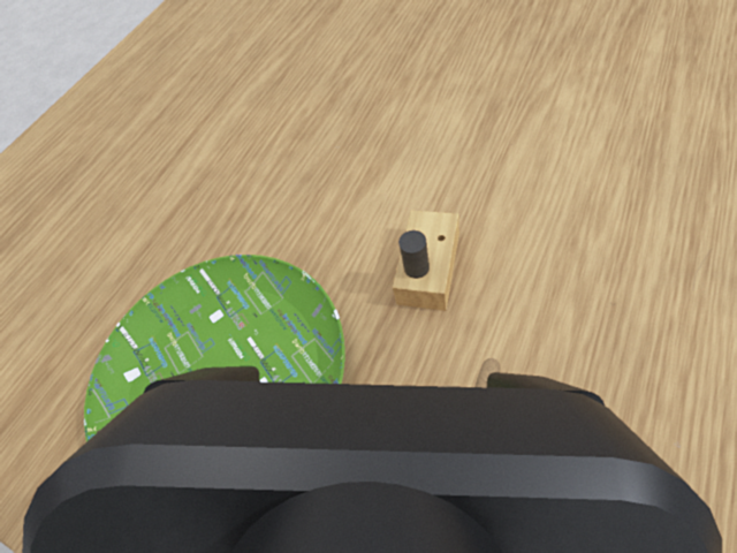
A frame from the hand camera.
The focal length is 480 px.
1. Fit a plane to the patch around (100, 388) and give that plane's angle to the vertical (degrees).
50°
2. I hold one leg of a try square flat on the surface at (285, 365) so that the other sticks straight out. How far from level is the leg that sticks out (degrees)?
90°
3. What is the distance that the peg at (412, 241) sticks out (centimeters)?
3.3 centimeters
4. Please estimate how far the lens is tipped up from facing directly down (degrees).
34°
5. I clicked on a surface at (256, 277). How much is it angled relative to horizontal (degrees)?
31°
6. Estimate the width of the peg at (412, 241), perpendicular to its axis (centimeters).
1.9 centimeters
